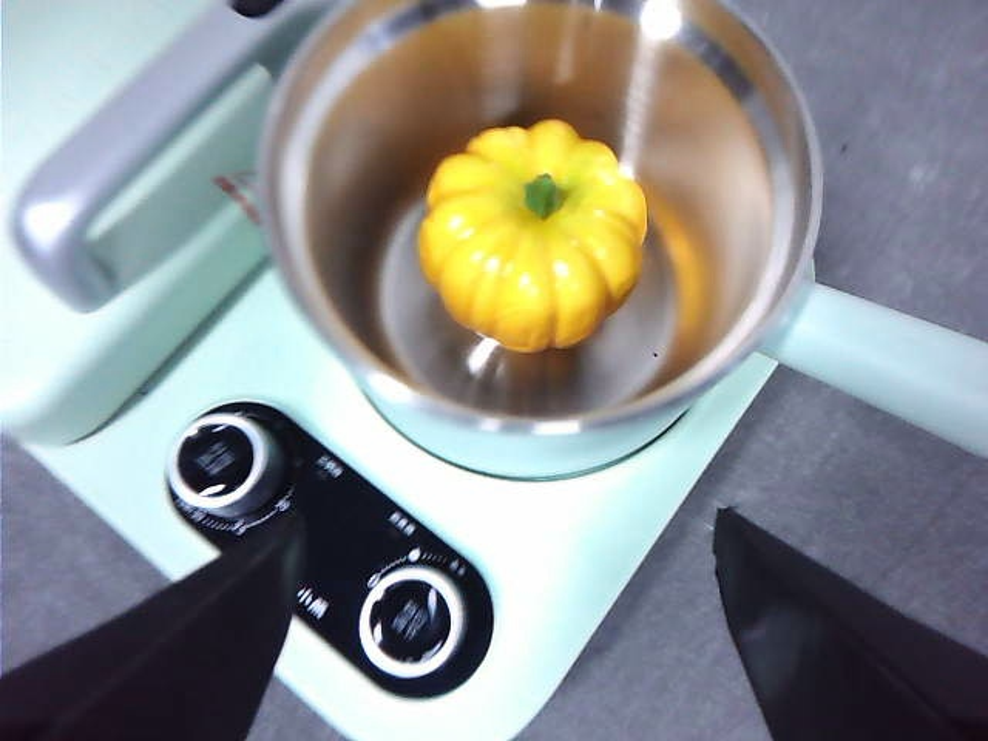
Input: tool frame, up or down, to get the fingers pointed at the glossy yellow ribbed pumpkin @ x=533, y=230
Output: up
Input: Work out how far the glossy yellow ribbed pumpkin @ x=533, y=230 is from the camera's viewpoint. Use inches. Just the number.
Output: 8.9
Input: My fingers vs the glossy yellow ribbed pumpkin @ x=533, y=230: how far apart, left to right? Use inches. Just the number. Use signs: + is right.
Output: 0.3
